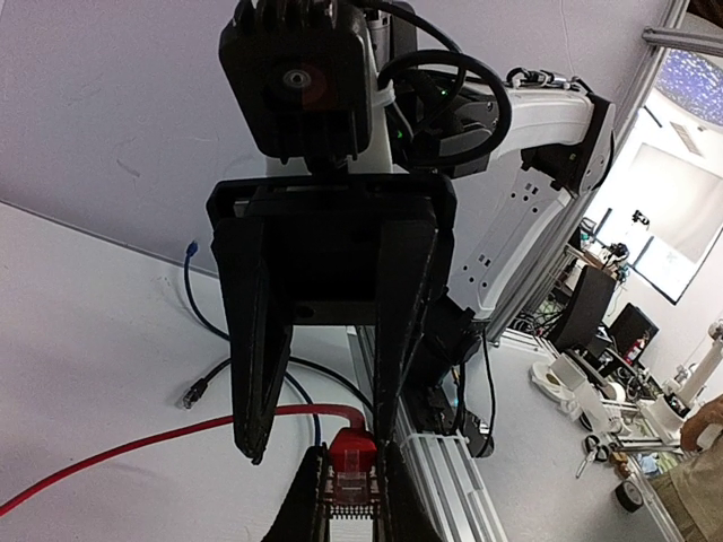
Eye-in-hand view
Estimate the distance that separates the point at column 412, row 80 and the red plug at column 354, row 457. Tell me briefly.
It comes to 0.207 m.
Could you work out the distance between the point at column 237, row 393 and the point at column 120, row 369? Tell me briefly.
I'd say 0.326 m.
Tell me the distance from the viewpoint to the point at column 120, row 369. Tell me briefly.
The depth is 0.349 m.
